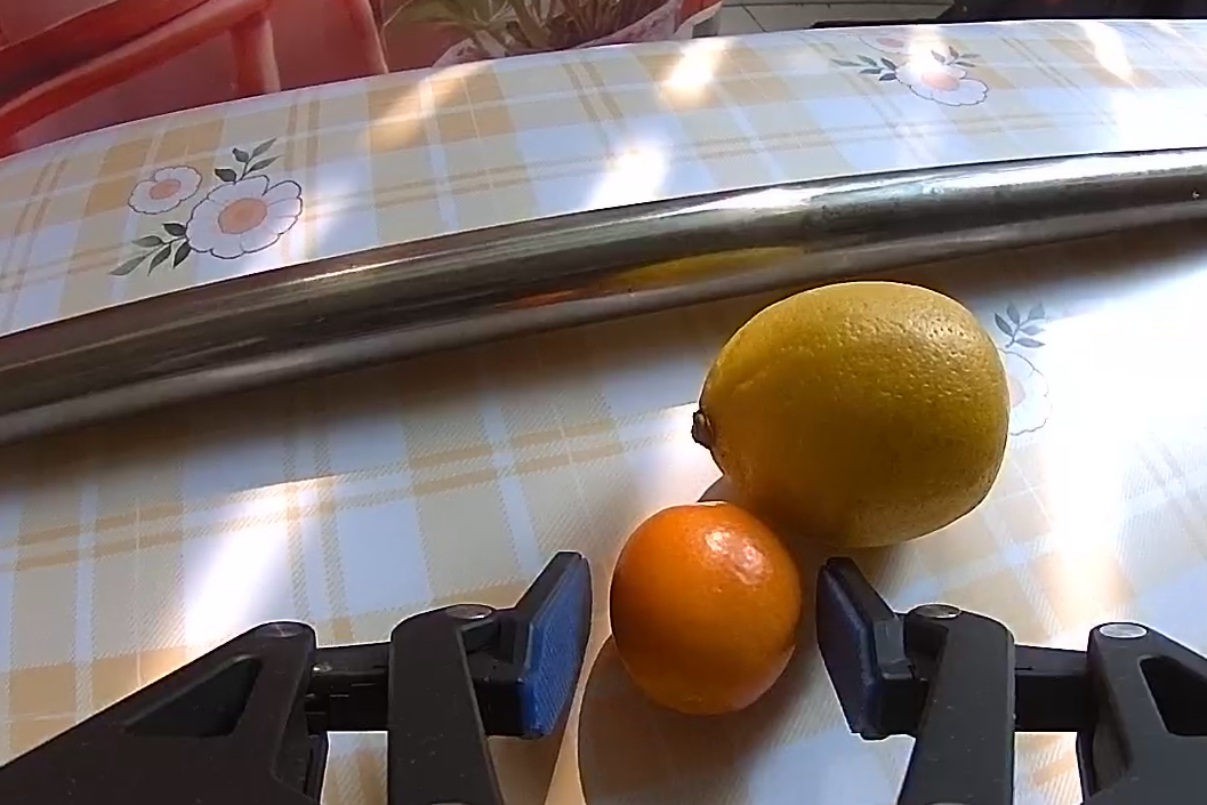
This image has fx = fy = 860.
Prompt: If the image were rotated a full 360 degrees, which side would the yellow fruit @ [851, 410] be on, left or right? Answer in JSON.
Response: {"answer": "right"}

Prompt: Would taping a card over the left half of the image leave the yellow fruit @ [851, 410] mostly uncovered? Answer in JSON.
Response: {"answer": "yes"}

Prompt: If you slide a card upward over the picture from the bottom, which of the orange @ [705, 601] or the yellow fruit @ [851, 410] disappears sooner? Answer in JSON.
Response: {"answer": "the orange"}

